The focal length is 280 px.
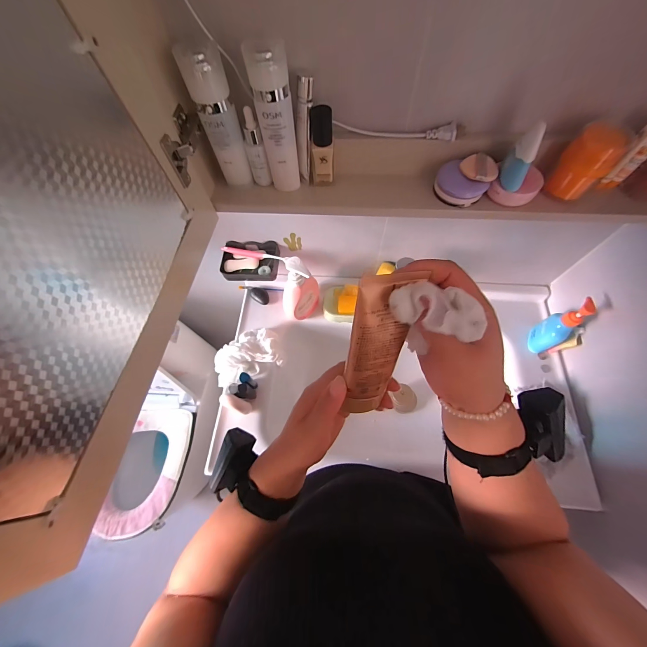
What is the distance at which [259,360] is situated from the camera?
0.682 metres

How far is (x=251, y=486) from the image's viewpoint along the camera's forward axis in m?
0.294

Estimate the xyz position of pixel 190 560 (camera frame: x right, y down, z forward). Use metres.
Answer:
(-0.147, 0.262, 0.309)

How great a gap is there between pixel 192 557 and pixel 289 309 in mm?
469

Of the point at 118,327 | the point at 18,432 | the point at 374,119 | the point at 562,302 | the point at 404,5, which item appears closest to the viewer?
the point at 18,432

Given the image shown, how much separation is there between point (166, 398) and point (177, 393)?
93 millimetres

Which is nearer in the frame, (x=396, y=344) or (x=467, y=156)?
(x=396, y=344)

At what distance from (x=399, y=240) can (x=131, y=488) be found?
1379mm

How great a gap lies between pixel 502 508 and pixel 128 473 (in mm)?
1366

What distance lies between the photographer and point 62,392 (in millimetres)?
242

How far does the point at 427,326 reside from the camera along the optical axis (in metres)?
0.190

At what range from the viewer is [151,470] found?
1.193 metres

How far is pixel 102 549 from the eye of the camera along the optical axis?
1.308 meters

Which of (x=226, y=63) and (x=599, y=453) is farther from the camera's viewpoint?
(x=599, y=453)

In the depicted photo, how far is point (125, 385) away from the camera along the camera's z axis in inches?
12.05

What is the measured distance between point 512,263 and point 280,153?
0.632 meters

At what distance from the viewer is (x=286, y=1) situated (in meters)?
0.325

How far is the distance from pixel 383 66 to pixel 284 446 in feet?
1.591

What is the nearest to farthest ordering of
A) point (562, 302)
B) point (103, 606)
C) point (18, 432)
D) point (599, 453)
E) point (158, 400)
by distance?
point (18, 432), point (599, 453), point (562, 302), point (158, 400), point (103, 606)

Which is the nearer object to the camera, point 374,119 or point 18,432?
point 18,432

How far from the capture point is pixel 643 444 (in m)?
0.505

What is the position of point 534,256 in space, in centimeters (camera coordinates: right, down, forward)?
(52.4, -16.7, 69.3)

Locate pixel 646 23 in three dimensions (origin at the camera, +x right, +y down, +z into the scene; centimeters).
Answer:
(56.0, -51.9, 48.3)
